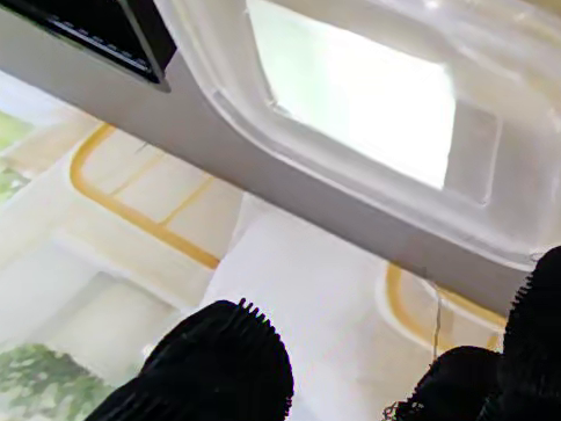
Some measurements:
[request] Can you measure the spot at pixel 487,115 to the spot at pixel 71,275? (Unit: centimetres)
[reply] Around 39.1 centimetres, point to point.
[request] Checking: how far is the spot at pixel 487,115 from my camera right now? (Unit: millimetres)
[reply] Looks like 171 millimetres.
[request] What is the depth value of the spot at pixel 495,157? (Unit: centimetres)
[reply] It's roughly 18.2 centimetres from the lens.
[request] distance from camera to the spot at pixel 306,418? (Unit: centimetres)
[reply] Maybe 37.7 centimetres.
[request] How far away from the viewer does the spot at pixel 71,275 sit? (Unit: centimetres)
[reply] That's 49.9 centimetres.
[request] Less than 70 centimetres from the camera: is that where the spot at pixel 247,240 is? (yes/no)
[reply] yes
